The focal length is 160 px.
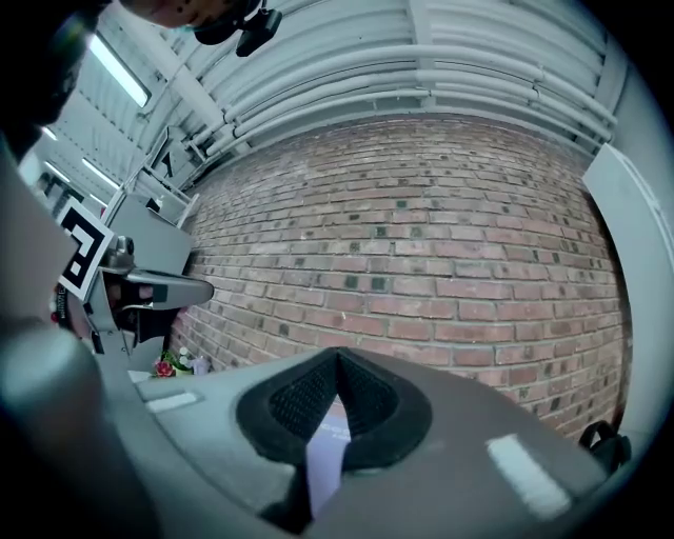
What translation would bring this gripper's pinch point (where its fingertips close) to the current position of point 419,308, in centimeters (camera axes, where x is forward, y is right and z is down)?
(27.6, 22.3, 5.0)

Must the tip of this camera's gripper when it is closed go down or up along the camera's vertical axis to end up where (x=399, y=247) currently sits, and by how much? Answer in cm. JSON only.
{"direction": "up", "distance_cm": 11.8}

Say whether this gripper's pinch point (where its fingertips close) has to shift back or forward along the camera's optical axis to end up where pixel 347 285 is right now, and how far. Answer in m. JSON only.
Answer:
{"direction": "forward", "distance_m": 0.362}

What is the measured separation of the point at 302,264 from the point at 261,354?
13.33 inches

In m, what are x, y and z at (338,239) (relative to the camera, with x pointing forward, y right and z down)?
(0.536, 0.006, -0.103)

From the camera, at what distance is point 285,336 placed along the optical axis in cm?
46.7

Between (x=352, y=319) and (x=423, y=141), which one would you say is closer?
(x=352, y=319)

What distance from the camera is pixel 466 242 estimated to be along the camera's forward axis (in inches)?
15.69

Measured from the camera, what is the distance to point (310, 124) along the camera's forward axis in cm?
101.0

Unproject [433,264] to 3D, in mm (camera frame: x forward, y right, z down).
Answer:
(410, 273, -13)

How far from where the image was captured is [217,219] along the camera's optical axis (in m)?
0.912

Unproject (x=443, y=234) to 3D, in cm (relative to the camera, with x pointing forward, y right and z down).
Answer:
(43.0, 32.8, -10.9)

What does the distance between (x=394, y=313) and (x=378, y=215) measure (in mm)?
328

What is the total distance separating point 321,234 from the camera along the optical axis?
568 mm

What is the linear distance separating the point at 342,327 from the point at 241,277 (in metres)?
0.484

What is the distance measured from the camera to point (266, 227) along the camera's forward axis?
68.3cm

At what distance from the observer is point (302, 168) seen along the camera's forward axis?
78.3cm

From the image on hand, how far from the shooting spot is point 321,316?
0.457 metres

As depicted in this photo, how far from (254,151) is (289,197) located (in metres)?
1.098

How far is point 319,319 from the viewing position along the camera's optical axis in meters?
0.456

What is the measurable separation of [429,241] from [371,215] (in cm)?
21.3

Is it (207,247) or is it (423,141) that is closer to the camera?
(423,141)

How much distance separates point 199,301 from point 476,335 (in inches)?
22.17

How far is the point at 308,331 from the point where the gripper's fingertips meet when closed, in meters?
0.379

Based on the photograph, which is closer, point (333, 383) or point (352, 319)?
point (333, 383)

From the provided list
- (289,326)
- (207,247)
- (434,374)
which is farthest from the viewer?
(207,247)

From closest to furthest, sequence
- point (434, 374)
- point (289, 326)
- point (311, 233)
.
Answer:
1. point (434, 374)
2. point (289, 326)
3. point (311, 233)
